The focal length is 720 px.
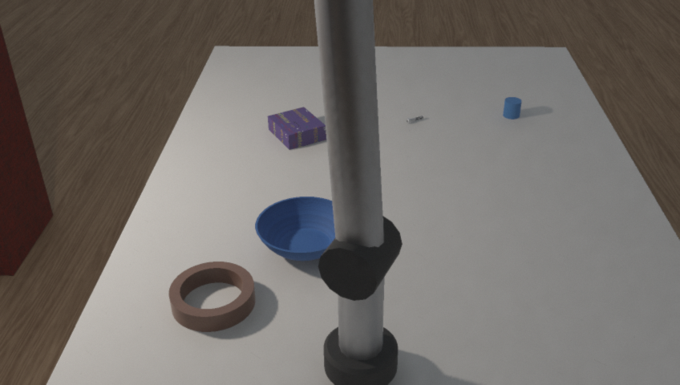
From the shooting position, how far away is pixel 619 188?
1.093 metres

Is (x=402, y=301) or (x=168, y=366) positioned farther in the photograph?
(x=402, y=301)

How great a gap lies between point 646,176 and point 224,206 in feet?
6.917

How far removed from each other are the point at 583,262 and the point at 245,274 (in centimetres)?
43.7

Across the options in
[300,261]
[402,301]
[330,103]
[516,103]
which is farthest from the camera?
[516,103]

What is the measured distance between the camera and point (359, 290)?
690 mm

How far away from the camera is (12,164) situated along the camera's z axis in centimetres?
224.7

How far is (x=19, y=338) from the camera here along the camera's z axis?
6.682 ft

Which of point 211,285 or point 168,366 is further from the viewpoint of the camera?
point 211,285

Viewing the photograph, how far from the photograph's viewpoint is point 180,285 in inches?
34.67

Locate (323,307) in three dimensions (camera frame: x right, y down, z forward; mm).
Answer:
(-20, 140, 879)

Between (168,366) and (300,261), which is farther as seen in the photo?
(300,261)

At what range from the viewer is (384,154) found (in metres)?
1.190

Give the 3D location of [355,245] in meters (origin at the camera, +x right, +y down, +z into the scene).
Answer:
(0.015, 0.049, 0.676)

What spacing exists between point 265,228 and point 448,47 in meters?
0.776

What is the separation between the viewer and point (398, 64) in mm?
1502

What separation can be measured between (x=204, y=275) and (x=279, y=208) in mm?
152

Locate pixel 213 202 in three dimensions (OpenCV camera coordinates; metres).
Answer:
(-0.188, 0.015, 1.076)

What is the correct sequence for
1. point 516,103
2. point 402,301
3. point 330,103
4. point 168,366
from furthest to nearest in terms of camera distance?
point 516,103, point 402,301, point 168,366, point 330,103

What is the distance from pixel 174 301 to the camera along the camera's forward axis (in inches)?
33.71

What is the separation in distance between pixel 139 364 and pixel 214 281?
0.500 feet

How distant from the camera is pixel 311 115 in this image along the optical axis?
4.105ft

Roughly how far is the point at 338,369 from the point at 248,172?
18.63 inches
